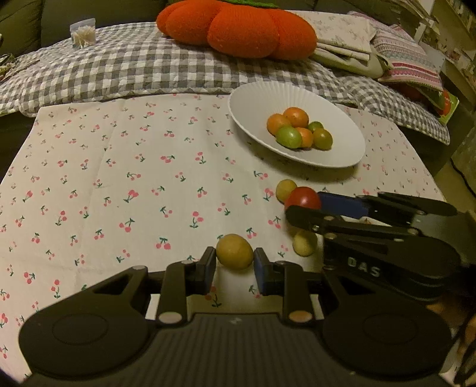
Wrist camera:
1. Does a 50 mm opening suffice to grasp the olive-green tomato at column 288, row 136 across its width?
yes
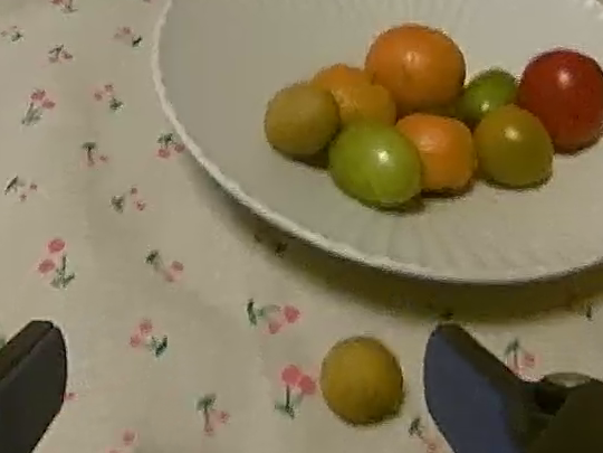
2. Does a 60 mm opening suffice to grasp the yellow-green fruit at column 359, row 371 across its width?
yes
